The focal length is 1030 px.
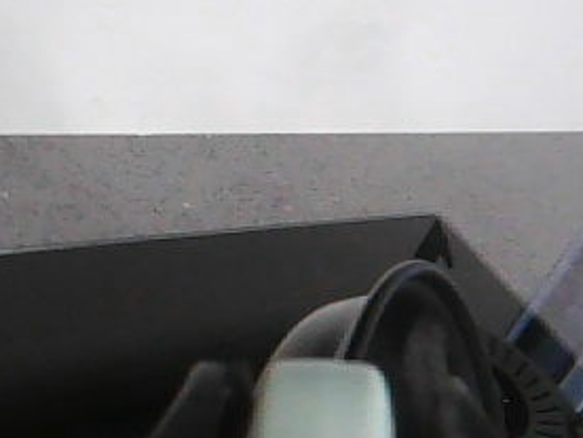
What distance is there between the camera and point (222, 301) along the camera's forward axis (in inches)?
23.36

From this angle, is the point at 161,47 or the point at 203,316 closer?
the point at 203,316

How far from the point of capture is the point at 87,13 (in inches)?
23.37

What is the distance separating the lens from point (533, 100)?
929 millimetres

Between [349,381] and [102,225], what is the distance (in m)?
0.510

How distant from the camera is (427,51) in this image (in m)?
0.794

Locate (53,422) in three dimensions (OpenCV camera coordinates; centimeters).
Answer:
(-10.6, 9.0, 46.9)

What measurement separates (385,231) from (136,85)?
0.661ft

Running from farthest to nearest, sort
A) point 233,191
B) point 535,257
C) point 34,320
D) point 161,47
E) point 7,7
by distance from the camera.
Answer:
point 535,257
point 233,191
point 161,47
point 7,7
point 34,320

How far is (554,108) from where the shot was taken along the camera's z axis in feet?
3.157

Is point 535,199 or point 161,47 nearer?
point 161,47

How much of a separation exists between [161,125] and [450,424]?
60.6cm

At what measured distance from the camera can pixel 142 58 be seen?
64.2cm

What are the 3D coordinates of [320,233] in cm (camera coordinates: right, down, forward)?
(1.9, 1.0, 69.0)

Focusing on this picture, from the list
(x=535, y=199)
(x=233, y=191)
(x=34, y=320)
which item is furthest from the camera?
(x=535, y=199)

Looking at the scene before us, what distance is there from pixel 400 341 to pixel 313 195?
0.548 metres

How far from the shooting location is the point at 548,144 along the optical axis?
0.994 meters

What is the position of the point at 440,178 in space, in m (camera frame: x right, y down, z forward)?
(0.121, -0.033, 0.836)

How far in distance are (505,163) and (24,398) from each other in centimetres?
55.5

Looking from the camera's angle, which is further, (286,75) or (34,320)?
(286,75)

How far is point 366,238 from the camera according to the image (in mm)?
712

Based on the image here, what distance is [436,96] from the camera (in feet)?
2.764

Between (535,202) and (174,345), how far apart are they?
43.6cm
